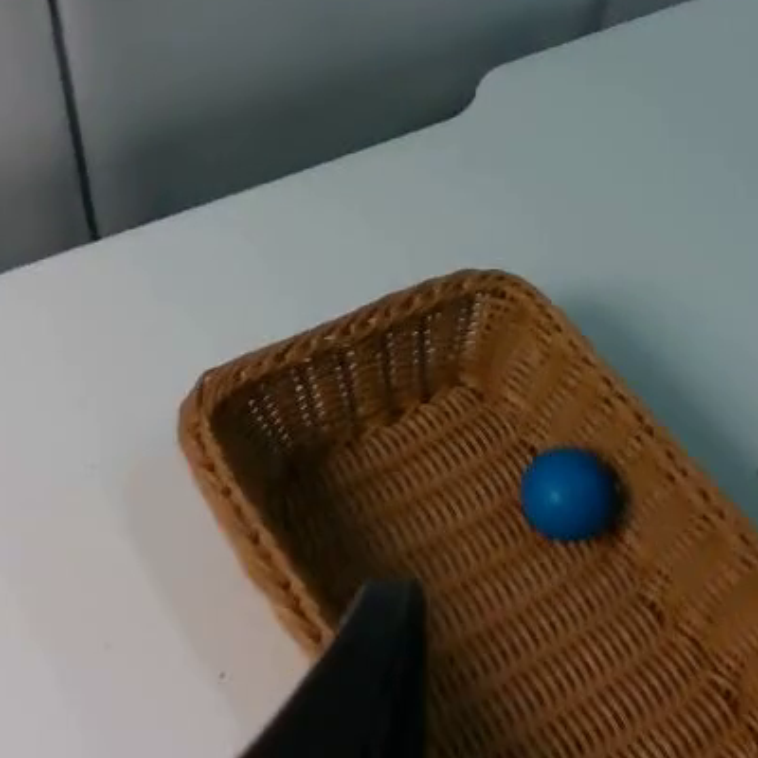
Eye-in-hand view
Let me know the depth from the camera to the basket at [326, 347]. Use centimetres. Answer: Roughly 54.7 cm from the viewpoint.
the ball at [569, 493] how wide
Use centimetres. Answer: About 5.1 cm.
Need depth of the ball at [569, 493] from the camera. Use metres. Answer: That's 0.544 m.
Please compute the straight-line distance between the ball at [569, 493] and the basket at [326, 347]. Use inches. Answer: Close to 5.2 in.
